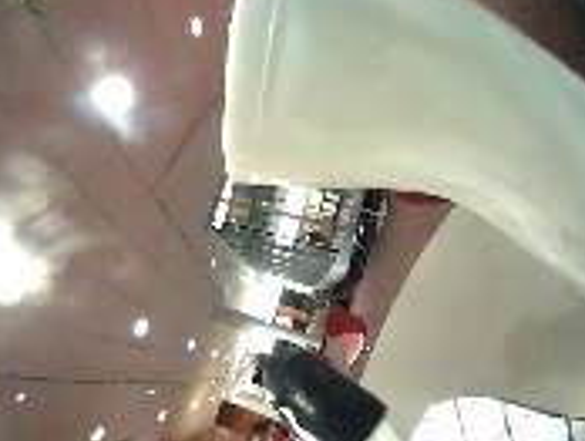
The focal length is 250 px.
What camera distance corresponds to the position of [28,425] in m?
1.078

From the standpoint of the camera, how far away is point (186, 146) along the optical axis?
3375 millimetres

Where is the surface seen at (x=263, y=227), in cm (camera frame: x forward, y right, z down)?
(529.6, -57.5, 12.8)

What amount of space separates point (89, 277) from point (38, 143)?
142.7cm

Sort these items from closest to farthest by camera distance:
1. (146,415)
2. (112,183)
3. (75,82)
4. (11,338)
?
1. (11,338)
2. (75,82)
3. (112,183)
4. (146,415)

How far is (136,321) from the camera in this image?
9.144 ft

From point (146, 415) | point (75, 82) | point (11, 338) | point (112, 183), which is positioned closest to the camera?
point (11, 338)

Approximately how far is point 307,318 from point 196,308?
7.745 ft

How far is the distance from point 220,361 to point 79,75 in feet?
20.726

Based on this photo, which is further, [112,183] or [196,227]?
[196,227]

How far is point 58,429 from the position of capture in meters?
1.428

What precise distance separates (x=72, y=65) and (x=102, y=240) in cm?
175.4

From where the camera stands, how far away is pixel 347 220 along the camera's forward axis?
173.83 inches

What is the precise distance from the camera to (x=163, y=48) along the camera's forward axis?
2.569m

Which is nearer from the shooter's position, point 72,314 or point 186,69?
point 72,314

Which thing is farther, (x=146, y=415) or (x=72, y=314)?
(x=146, y=415)

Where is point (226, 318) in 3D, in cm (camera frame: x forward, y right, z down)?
(534.1, -143.0, 218.0)

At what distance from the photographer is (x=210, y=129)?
12.748 feet

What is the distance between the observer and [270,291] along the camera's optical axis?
5687 mm

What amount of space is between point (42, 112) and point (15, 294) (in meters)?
1.538

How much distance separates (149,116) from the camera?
8.543ft

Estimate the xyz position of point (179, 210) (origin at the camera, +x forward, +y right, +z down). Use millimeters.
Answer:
(3463, -1588, -187)

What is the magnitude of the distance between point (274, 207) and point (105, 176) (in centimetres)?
346.9
